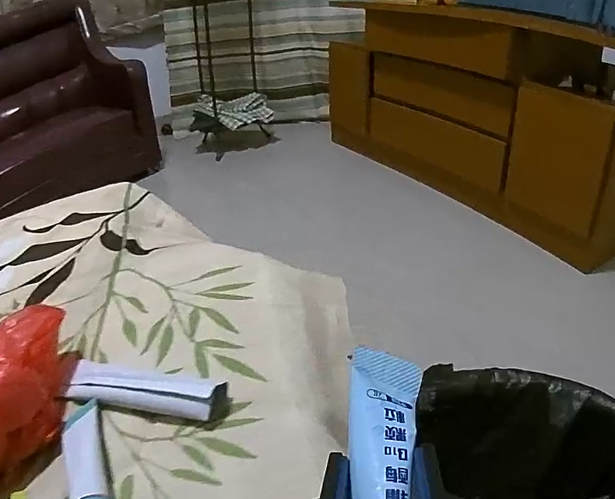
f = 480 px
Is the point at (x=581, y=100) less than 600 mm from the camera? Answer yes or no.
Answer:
no
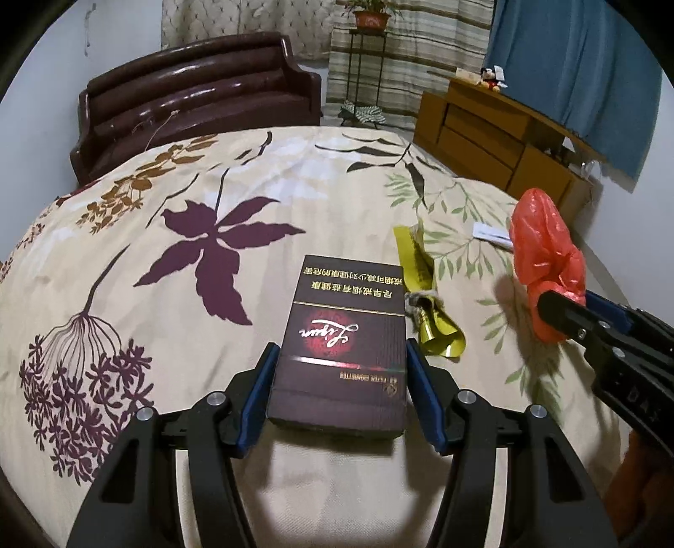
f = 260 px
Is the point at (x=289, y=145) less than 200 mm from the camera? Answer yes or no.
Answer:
no
